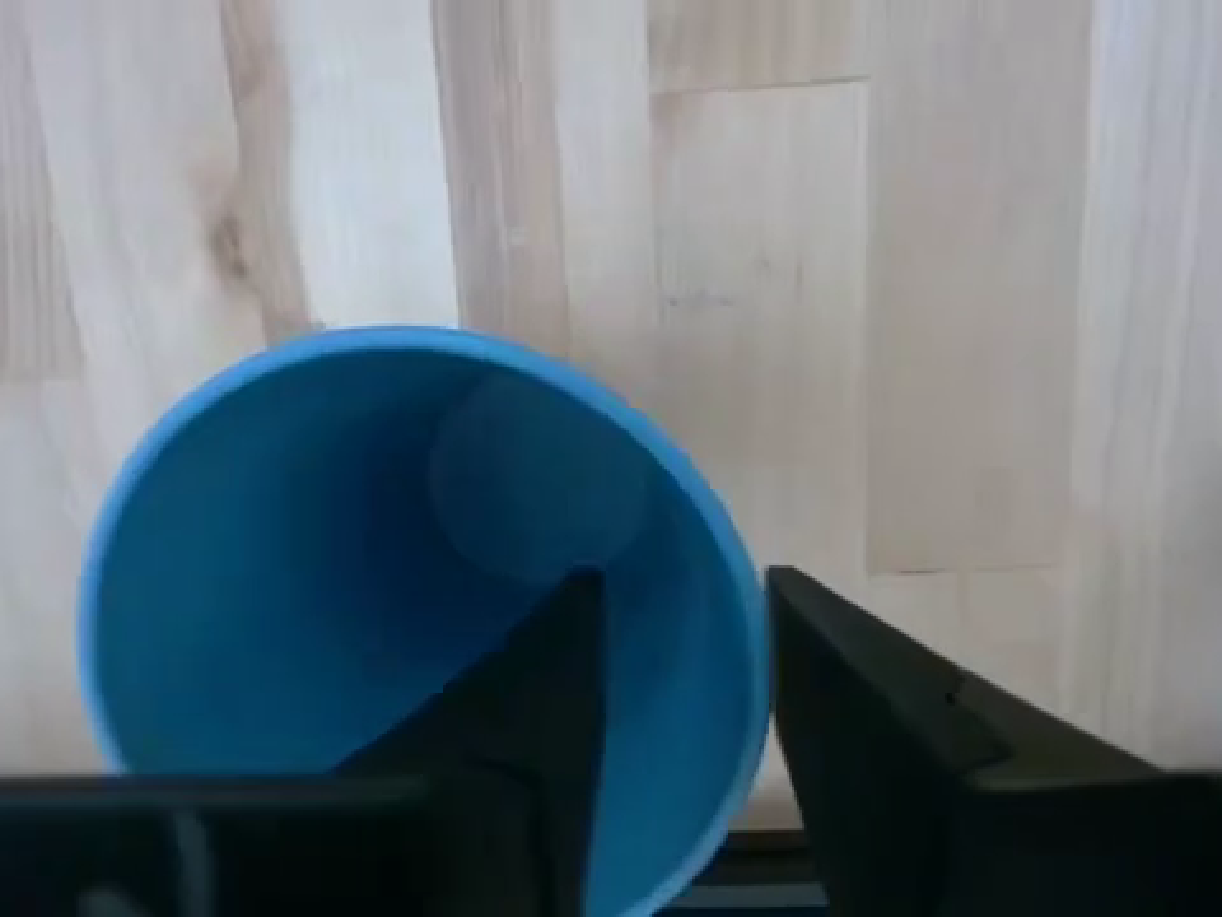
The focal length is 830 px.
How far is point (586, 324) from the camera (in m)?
0.183
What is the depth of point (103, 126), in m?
0.179
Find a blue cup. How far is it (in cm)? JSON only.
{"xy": [365, 495], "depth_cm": 16.1}
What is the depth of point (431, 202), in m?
0.179
